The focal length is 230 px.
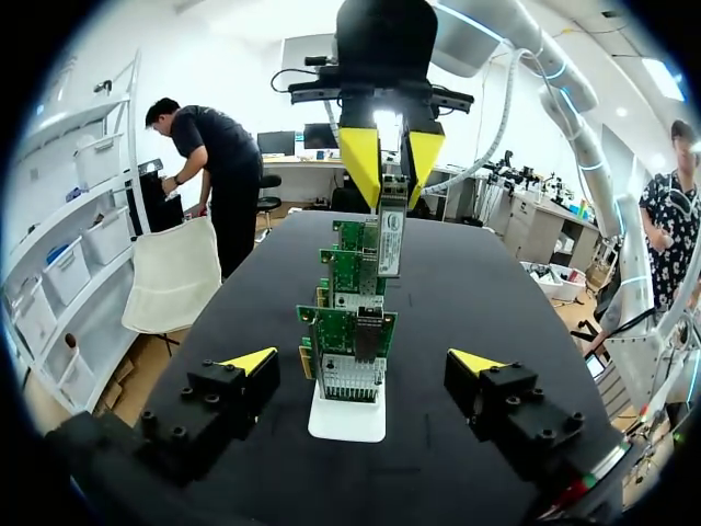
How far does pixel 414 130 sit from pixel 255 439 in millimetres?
317

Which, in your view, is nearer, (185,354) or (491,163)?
(185,354)

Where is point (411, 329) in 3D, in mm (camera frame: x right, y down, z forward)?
(75, 92, 333)

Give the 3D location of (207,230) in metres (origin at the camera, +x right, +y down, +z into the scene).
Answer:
(-0.755, -0.185, 0.943)

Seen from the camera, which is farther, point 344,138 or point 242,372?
point 344,138

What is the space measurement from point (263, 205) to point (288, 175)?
3.460 ft

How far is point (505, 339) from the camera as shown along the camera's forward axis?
31.2 cm

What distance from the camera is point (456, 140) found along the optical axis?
2407 millimetres

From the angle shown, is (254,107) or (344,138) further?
(254,107)

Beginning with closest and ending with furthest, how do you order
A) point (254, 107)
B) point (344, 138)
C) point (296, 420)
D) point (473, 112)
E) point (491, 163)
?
point (344, 138)
point (296, 420)
point (491, 163)
point (473, 112)
point (254, 107)

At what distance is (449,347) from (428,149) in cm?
26.8

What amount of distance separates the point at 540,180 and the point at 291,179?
291.7cm

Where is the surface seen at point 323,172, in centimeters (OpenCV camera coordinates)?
(-47.6, -121.3, 272.7)

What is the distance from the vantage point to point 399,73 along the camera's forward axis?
0.464 ft

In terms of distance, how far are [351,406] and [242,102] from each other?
326.2cm

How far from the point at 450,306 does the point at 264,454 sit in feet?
1.169

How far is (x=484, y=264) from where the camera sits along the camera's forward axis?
0.509 meters

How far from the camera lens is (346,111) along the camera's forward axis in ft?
0.464

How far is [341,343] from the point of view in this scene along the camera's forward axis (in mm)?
162

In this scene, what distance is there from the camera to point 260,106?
2432mm

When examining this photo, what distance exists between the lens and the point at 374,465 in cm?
16.5

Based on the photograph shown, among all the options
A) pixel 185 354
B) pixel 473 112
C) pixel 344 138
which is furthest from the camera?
pixel 473 112

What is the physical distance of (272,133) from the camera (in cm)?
254.8
